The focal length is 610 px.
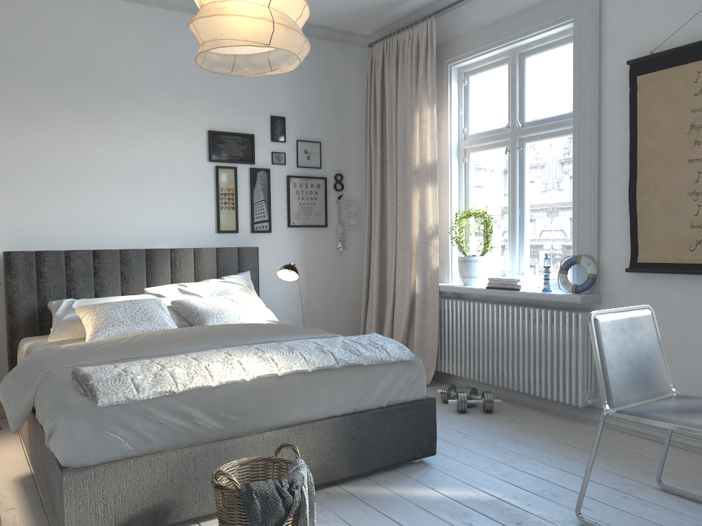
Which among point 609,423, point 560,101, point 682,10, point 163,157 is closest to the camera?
point 682,10

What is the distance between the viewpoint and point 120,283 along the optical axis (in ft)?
13.3

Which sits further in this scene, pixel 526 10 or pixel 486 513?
pixel 526 10

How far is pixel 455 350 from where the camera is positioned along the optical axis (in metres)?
4.34

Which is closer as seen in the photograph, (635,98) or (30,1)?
(635,98)

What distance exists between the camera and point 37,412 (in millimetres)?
2451

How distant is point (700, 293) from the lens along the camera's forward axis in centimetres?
303

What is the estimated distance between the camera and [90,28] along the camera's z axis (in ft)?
13.3

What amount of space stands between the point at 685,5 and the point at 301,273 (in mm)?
3152

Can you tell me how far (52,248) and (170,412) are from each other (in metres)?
2.28

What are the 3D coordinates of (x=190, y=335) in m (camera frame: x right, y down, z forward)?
(-0.82, 0.32, 3.11)

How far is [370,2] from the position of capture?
14.6ft

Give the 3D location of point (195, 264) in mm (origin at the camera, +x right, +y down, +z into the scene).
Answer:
(-1108, -67, 4337)

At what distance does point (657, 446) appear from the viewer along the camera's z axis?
123 inches

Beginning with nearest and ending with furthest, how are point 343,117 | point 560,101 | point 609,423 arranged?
1. point 609,423
2. point 560,101
3. point 343,117

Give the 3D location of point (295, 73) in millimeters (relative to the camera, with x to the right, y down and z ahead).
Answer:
(-445, -1617, 4897)

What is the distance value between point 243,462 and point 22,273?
7.71 feet

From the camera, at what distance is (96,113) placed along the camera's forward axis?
13.4 feet

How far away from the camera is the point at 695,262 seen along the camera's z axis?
301cm

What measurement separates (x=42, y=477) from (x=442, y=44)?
3763 millimetres

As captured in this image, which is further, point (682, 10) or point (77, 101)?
point (77, 101)

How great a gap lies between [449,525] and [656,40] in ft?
8.65

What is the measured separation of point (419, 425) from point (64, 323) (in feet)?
6.96
